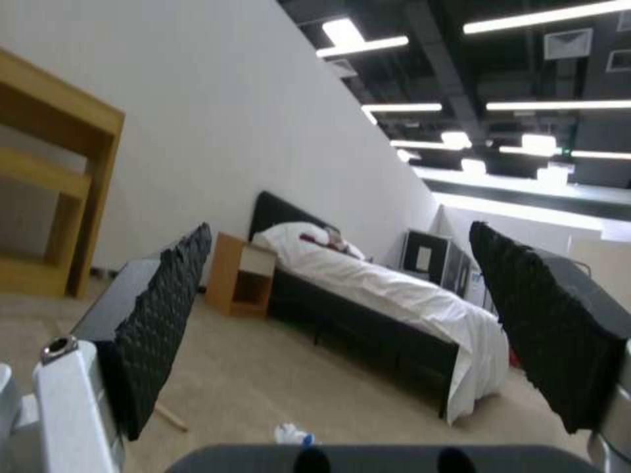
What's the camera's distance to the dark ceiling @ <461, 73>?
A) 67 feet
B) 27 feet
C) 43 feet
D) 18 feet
D
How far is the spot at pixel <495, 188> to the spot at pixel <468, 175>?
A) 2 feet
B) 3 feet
A
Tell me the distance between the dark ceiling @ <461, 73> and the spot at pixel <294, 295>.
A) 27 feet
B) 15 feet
B
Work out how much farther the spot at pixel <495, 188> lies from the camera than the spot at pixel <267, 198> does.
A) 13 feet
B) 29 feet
A
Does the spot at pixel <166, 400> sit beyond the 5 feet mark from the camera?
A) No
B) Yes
A
